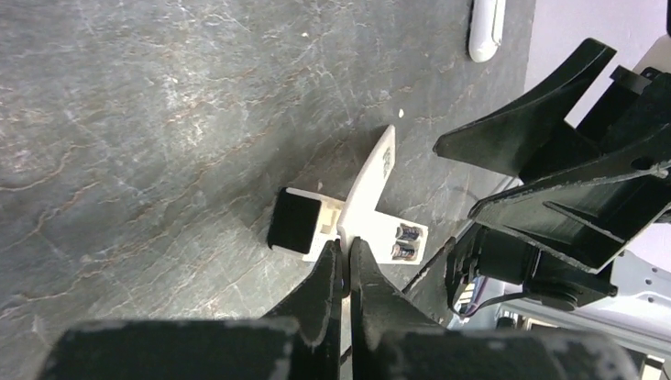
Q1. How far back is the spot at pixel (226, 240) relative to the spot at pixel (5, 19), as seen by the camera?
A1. About 6.7 cm.

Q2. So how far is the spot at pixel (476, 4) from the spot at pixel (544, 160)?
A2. About 17.1 cm.

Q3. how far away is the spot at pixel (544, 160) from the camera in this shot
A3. About 26.4 cm.

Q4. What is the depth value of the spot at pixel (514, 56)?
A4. About 53.8 cm.

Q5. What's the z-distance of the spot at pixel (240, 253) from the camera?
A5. About 16.9 cm.

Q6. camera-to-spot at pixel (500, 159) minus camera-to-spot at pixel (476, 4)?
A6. About -8.7 cm.

